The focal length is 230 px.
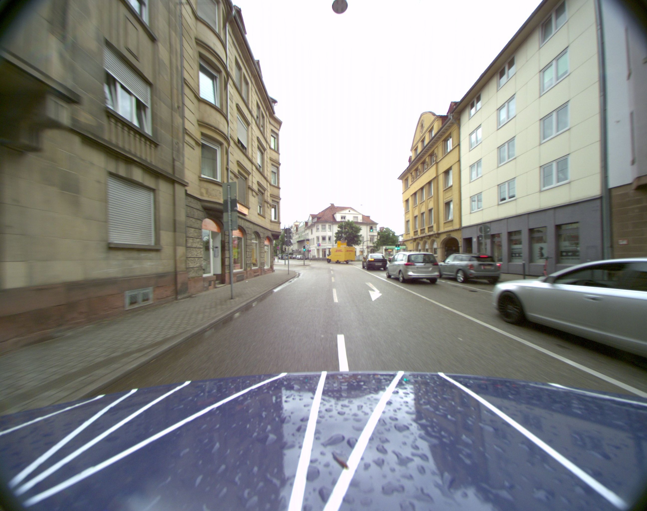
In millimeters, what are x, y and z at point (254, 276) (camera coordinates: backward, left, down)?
(-15610, 4821, 1235)

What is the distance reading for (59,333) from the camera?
4206 mm

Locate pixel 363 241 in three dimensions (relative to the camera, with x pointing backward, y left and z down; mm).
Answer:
(-69931, -11955, -5069)

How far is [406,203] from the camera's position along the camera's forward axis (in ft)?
115

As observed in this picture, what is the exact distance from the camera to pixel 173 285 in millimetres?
7535

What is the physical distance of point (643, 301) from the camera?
279cm

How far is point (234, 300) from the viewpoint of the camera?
27.4ft

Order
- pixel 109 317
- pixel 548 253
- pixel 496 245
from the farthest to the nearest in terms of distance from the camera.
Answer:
pixel 496 245 → pixel 548 253 → pixel 109 317

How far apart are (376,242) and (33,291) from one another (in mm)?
62203

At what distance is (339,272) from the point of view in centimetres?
2047

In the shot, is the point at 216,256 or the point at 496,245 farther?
the point at 496,245

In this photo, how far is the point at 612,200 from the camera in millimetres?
9333

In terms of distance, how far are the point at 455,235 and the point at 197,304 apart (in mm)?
21847

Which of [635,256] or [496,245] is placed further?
[496,245]

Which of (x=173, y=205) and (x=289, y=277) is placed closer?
(x=173, y=205)

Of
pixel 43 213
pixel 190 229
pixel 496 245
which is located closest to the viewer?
pixel 43 213

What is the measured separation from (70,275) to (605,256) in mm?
17715

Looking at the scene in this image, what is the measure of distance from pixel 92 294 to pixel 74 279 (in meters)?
0.53

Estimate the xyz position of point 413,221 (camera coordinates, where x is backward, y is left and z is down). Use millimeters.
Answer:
(-31596, -12296, -5076)

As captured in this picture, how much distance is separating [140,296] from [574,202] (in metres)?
17.9

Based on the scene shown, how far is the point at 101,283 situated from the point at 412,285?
1167 cm

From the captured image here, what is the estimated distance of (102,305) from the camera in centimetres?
522

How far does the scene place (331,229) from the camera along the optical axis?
6716cm
